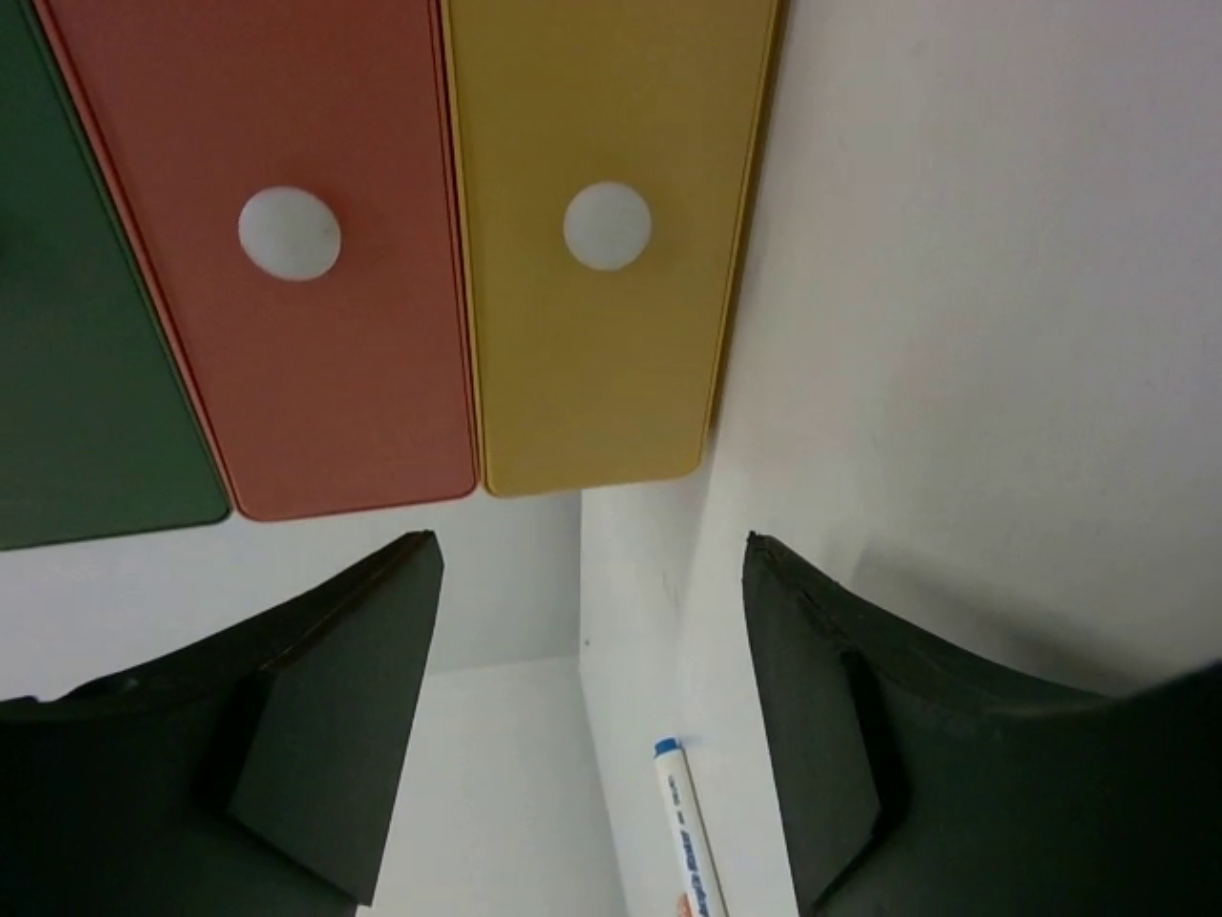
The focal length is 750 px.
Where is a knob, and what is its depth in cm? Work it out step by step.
Pixel: (287, 228)
Endpoints: (239, 233), (340, 233)
Size in the image = 340 - 239 = 101 px
Actual size ≈ 2.1 cm
Depth = focal length × actual size / size in the image = 750 × 2.1 / 101 = 15.6 cm
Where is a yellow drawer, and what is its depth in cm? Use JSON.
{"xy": [638, 94], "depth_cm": 16.5}
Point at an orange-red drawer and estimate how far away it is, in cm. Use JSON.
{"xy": [329, 381], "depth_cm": 19.7}
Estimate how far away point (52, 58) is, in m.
0.14
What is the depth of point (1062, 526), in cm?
9.7
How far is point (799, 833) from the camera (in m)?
0.11
